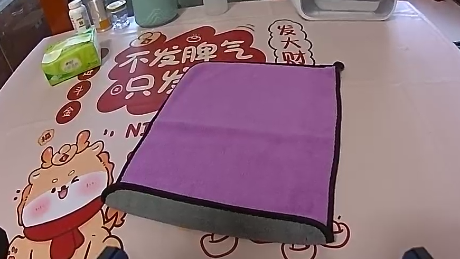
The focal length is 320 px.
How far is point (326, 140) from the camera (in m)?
0.461
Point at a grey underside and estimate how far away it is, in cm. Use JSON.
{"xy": [221, 221], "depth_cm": 36.9}
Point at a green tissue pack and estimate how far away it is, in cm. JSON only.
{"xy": [74, 54], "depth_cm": 58.7}
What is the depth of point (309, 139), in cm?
46.4
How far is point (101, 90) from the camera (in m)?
0.580
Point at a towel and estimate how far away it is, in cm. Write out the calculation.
Location: (238, 155)
Endpoints: (138, 142), (338, 155)
Apparent size = sqrt((338 - 138)**2 + (155 - 142)**2) = 200 px
Physical size ~ 29.8 cm
Depth = focal length * physical size / apparent size = 320 * 29.8 / 200 = 47.7 cm
